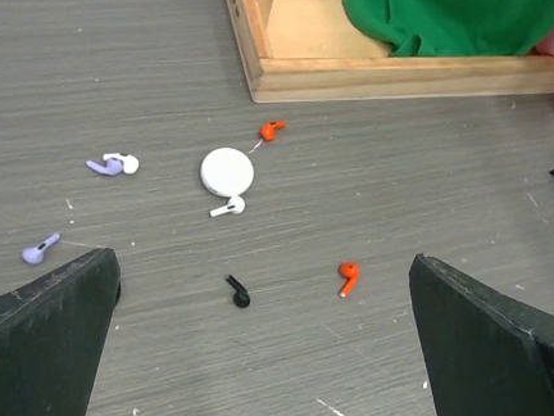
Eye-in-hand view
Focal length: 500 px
Rotate the picture so its right edge becomes the top. Is the round white disc now below or above the lilac earbud at (33, 253)? above
If the round white disc tows the lilac earbud at (33, 253) behind it, which way is the pair heading in the image, right or left? right
